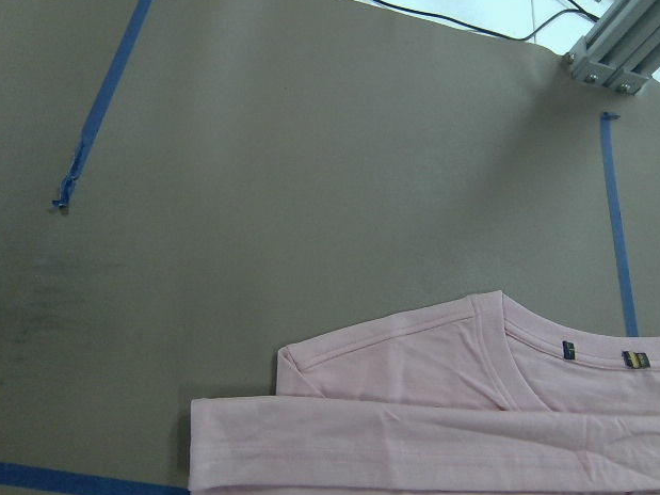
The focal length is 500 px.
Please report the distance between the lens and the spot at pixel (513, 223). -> roughly 37.5 cm
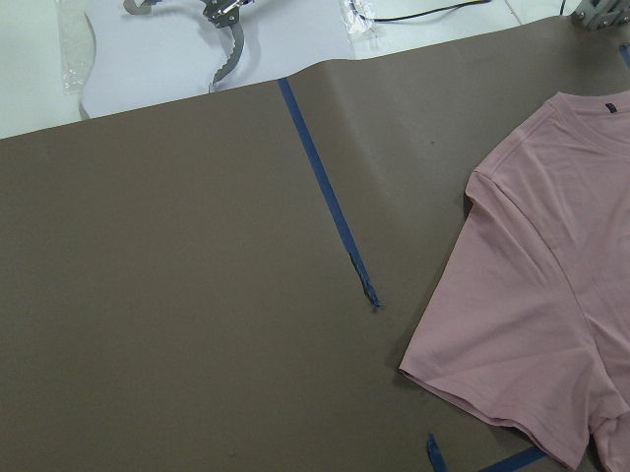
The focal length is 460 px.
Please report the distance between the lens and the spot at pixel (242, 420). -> roughly 34.9 cm
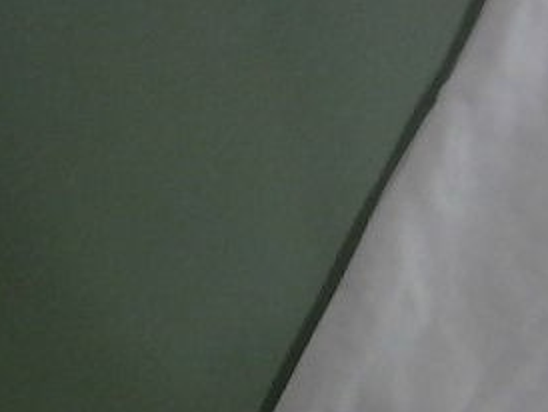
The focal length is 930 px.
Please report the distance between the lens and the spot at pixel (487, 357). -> roughly 18.6 cm
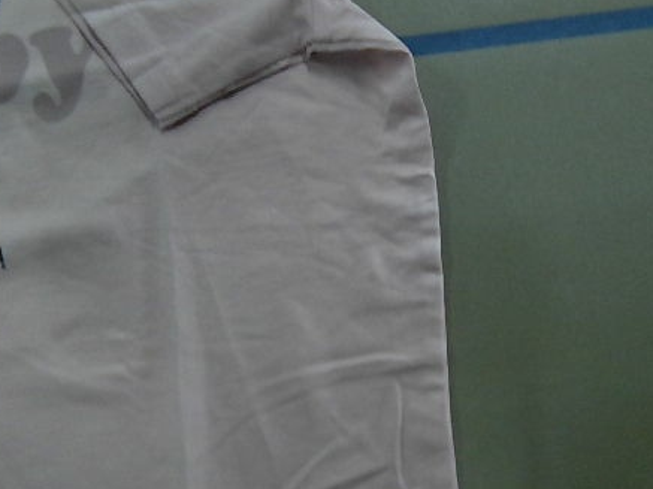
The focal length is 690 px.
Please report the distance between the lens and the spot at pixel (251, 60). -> roughly 30.7 cm
